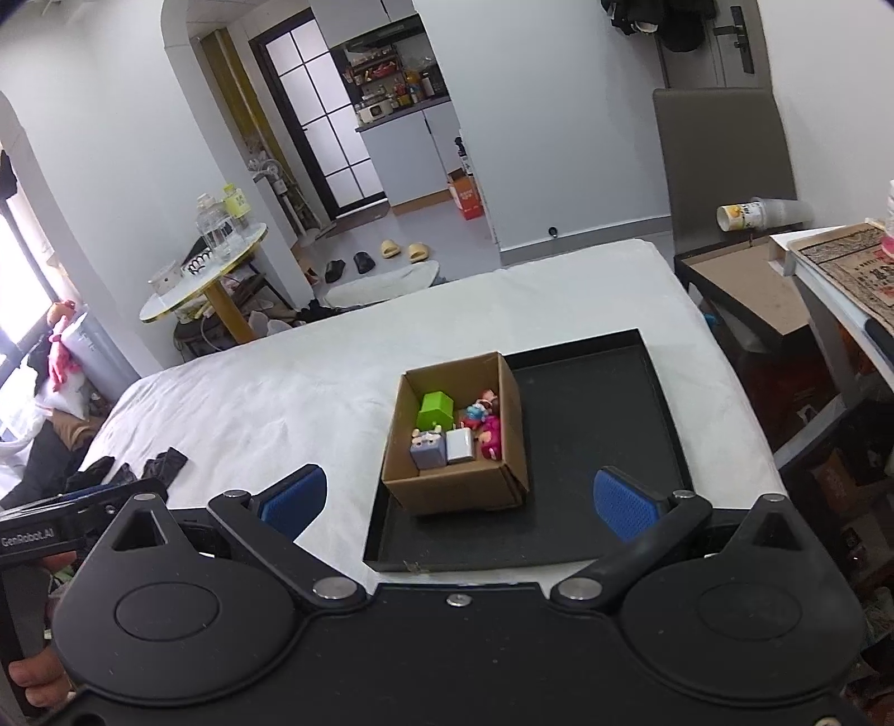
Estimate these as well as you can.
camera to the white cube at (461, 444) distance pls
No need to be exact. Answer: Maybe 54 cm.
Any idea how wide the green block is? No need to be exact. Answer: About 5 cm.
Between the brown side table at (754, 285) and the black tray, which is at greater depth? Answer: It would be the brown side table.
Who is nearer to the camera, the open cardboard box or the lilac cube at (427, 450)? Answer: The closer one is the open cardboard box.
